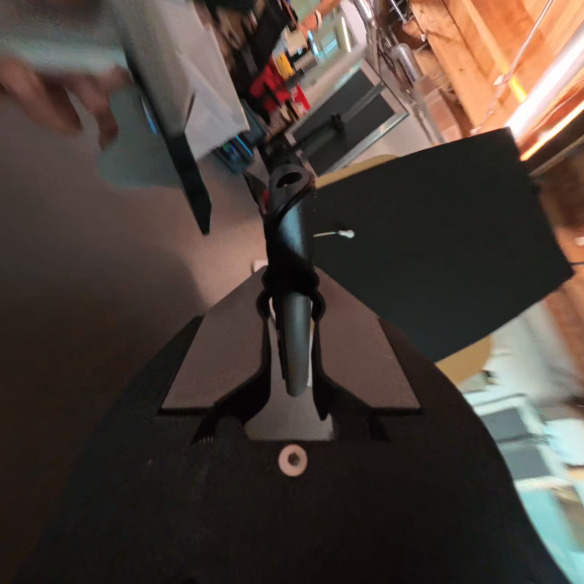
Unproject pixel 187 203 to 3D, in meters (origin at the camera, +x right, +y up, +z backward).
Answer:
(-0.137, 0.116, -0.321)

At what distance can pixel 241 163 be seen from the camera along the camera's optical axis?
46.9 centimetres

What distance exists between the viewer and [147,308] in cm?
21.2

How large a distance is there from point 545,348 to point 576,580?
11.711 ft

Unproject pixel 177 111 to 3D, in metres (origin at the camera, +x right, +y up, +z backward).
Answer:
(-0.040, 0.062, -0.085)

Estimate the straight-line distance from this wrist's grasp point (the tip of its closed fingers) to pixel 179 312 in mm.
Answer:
143

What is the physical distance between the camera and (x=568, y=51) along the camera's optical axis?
1.817 metres

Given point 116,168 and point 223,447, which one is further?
point 116,168

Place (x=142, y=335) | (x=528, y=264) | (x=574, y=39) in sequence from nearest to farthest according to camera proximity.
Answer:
(x=142, y=335)
(x=528, y=264)
(x=574, y=39)

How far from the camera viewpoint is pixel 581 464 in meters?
3.942

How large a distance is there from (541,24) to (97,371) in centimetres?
506.2

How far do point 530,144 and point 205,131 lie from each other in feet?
14.432

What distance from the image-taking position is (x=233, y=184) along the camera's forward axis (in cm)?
47.2

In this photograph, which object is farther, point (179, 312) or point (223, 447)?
point (179, 312)

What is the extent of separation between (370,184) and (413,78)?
630.9cm

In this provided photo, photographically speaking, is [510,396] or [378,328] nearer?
[378,328]

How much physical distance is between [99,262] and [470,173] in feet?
1.656

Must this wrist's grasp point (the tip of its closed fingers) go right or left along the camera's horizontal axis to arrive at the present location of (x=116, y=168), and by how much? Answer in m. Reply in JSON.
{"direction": "left", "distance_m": 0.115}

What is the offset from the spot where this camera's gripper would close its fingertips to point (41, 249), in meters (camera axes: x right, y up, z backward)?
(-0.167, 0.014, -0.012)

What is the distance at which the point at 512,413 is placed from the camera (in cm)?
65.9

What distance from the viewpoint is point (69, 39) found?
84 millimetres

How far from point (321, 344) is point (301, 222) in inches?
2.08

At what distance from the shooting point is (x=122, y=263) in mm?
210

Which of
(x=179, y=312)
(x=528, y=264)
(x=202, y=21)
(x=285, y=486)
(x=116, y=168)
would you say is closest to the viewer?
(x=285, y=486)

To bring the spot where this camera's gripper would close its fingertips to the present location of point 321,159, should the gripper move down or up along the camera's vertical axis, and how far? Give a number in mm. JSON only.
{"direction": "up", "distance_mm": 403}

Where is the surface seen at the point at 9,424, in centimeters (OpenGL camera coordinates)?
(-14.1, -6.6, -12.2)

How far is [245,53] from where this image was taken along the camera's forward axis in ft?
7.187
